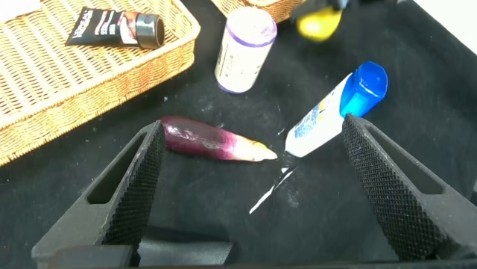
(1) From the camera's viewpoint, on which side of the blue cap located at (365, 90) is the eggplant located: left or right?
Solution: Left
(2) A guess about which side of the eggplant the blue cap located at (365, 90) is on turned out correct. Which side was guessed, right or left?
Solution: Right
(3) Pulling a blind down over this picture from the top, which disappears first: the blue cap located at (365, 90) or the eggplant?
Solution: The blue cap
